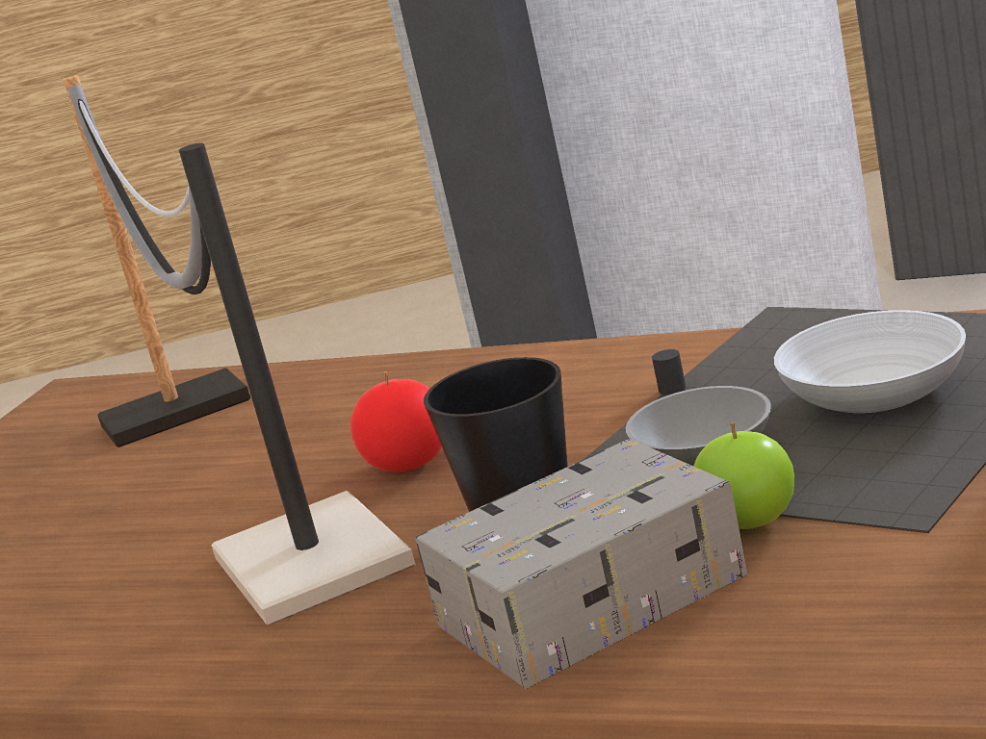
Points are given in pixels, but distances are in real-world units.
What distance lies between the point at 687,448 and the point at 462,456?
14.8cm

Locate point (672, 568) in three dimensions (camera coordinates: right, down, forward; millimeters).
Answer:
(102, 113, 970)

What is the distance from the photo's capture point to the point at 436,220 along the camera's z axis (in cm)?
466.9

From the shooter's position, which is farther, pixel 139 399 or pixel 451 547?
pixel 139 399

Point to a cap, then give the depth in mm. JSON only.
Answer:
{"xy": [668, 371], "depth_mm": 1262}

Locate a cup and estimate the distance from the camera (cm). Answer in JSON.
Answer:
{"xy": [504, 435], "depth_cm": 106.4}

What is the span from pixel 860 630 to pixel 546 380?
0.957 ft

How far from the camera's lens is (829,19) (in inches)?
114.39

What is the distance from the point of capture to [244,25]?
174.88 inches

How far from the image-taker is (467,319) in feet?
11.06

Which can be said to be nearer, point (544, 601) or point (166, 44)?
point (544, 601)

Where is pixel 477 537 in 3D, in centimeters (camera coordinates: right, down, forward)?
(-0.9, 9.7, 98.2)

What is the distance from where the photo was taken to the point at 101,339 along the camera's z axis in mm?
4689

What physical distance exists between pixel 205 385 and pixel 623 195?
1.77 m

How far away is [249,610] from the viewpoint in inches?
43.24

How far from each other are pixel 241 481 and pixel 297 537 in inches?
7.38

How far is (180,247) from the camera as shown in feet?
15.17

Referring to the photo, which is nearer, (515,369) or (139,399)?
(515,369)

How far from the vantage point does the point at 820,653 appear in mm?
905
